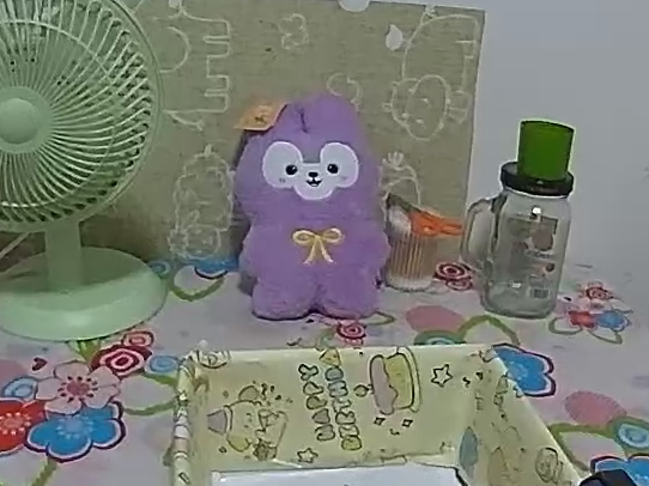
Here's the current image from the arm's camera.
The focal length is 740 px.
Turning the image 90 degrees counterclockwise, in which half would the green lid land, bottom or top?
top

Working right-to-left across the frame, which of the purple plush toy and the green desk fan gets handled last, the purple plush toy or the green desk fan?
the green desk fan

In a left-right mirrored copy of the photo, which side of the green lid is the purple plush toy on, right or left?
right

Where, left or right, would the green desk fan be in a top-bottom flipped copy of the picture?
left

